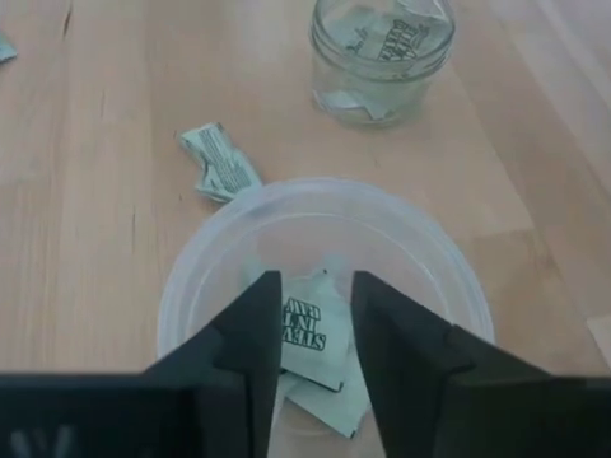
Q1. Work out how far the spot at column 224, row 164 is from the camera's viewpoint. Answer in a sentence.
A1. That's 0.216 m.

Q2. Work out how far the spot at column 541, row 144 is from the camera's viewpoint. Answer in a sentence.
A2. That's 0.242 m.

Q3. Work out how far the Stevia packet at column 307, row 327 is from the camera's viewpoint. Answer in a sentence.
A3. That's 0.173 m.

Q4. Work out how far the white plastic bin at column 180, row 275 is from the camera's viewpoint. Answer in a sentence.
A4. That's 0.144 m.

